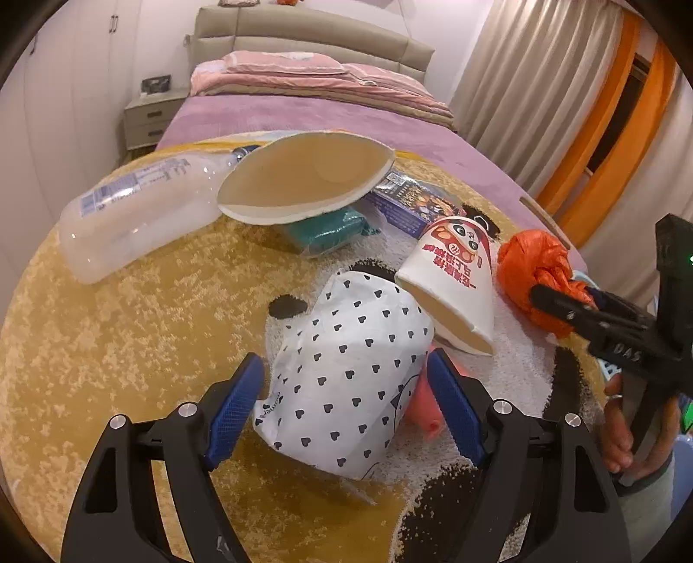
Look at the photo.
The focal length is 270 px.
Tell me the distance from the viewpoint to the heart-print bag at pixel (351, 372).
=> about 9.5cm
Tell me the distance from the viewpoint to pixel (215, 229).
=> about 16.9cm
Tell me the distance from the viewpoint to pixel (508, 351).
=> about 17.2cm
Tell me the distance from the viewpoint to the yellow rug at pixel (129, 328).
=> about 11.3cm
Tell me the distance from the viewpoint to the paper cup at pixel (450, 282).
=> about 13.1cm
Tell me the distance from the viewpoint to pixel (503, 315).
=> about 19.4cm
